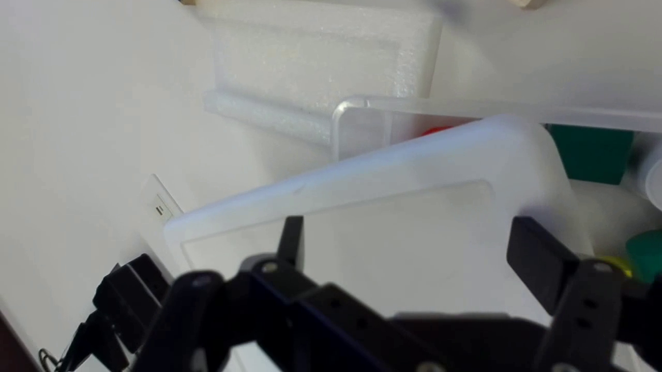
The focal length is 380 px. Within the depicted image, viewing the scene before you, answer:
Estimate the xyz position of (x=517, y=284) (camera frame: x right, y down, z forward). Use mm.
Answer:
(87, 46, 178)

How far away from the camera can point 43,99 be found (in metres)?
0.640

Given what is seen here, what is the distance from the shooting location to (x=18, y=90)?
67.9 centimetres

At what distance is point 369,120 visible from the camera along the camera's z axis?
0.240 m

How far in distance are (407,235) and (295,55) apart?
0.217 metres

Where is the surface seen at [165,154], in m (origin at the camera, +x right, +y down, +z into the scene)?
(-0.226, -0.045, 0.513)

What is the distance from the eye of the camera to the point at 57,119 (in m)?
0.638

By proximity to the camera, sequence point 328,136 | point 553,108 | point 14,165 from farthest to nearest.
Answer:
1. point 14,165
2. point 328,136
3. point 553,108

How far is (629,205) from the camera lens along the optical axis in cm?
25.1

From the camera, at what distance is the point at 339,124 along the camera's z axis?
21.8cm

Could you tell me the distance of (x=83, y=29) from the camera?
0.509 m

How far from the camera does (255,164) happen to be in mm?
429

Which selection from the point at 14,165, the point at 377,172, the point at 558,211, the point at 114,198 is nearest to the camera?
the point at 558,211

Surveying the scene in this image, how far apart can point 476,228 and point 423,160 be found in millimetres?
42

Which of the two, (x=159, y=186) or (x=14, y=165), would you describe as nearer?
(x=159, y=186)

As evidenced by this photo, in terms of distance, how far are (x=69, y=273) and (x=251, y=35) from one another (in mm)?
822

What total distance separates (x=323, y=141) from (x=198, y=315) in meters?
0.276

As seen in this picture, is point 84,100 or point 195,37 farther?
point 84,100

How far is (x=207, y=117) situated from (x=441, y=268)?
0.339 m

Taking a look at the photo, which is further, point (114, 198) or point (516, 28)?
point (114, 198)

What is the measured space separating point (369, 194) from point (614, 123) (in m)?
0.144

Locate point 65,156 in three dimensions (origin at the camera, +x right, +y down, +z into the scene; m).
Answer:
(-0.474, -0.054, 0.673)

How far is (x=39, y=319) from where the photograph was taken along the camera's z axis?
1.170m
